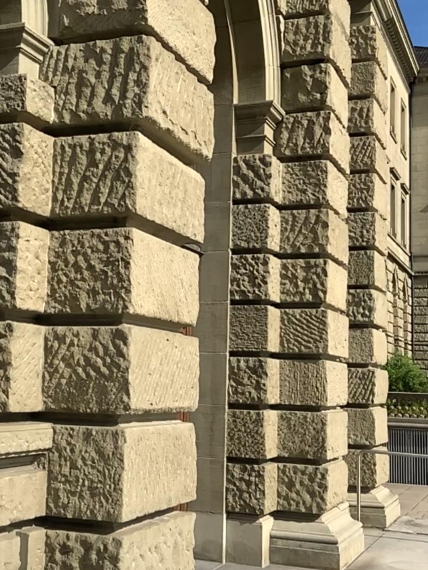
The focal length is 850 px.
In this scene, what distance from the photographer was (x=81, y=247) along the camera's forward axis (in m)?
4.32

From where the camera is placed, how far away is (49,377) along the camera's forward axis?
422 cm

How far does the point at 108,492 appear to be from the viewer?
13.9 ft

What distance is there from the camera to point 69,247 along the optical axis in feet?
14.1

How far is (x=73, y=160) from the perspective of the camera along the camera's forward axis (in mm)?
4372

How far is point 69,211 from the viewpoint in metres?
4.33

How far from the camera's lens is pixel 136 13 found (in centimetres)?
443

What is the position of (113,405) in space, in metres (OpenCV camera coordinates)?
(-0.51, 0.61, 4.26)

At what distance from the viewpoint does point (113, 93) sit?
4.42 m

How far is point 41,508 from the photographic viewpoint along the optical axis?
4.17m
